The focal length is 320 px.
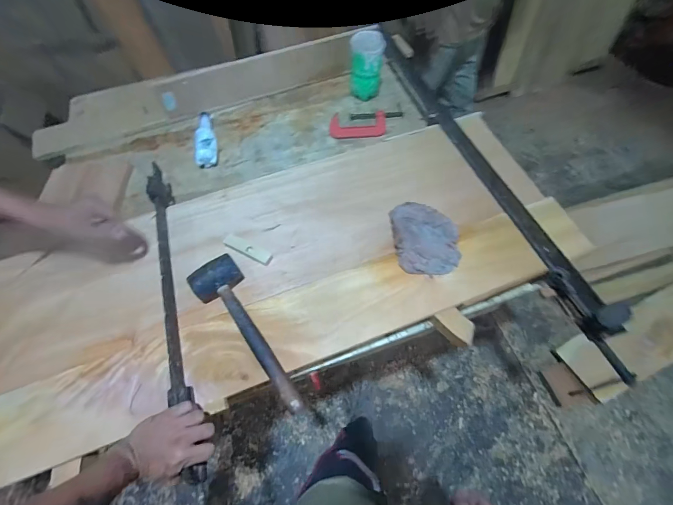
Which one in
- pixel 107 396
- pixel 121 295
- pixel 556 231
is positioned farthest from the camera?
pixel 556 231

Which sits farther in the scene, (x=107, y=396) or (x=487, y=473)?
(x=487, y=473)

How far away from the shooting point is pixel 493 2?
1.13m

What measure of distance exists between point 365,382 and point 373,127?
987 millimetres

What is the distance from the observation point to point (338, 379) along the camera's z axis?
135.1cm

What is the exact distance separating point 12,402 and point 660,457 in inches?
79.17

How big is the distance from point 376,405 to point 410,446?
0.635 ft

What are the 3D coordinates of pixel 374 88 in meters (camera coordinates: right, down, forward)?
(0.113, -0.491, 0.958)

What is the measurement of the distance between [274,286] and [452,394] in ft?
3.38

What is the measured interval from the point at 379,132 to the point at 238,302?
2.068ft

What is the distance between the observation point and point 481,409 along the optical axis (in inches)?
51.03

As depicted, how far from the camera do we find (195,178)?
2.885 ft

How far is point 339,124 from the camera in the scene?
0.95 metres

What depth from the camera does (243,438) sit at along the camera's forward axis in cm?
125.7

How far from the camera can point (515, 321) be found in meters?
1.44

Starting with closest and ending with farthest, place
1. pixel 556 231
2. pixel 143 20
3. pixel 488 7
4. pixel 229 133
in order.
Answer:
pixel 556 231 < pixel 229 133 < pixel 488 7 < pixel 143 20

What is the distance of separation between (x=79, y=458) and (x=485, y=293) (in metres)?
0.81

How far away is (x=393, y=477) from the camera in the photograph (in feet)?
3.93

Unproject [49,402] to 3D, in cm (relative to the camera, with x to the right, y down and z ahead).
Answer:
(-51.1, 26.8, 56.9)

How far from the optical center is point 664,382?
130.3 centimetres

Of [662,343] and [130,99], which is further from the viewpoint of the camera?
[662,343]

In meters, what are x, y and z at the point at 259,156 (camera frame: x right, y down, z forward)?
(-0.219, -0.273, 0.908)

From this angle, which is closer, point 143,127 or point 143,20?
point 143,127
